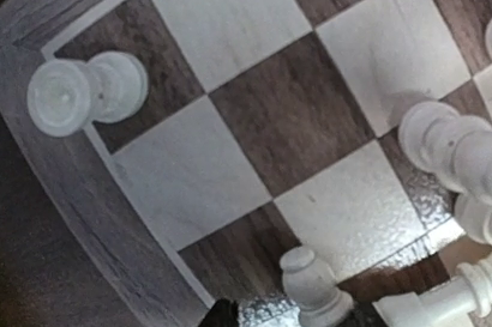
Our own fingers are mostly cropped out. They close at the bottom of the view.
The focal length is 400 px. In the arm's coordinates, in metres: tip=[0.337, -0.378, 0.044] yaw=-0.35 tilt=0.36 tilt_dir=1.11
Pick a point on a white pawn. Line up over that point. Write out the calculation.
White pawn: pixel (309, 284)
Spot straight below the gripper: (293, 313)
Error right in the image ≈ 0.003 m
Error up in the image ≈ 0.009 m
Image right, in the arm's axes = (cos(yaw), sin(yaw)) = (cos(-0.35), sin(-0.35)) = (0.939, -0.343)
Image up, in the arm's axes = (-sin(yaw), cos(yaw)) = (0.343, 0.939)
Move = error right × image right + error up × image up = 0.003 × (0.939, -0.343) + 0.009 × (0.343, 0.939) = (0.006, 0.007) m
New position = tip + move = (0.337, -0.378) + (0.006, 0.007) = (0.343, -0.371) m
Length of the move = √(0.006² + 0.007²) = 0.009 m
Lined up before the move (within 0.02 m)? 0.009 < 0.02, so yes
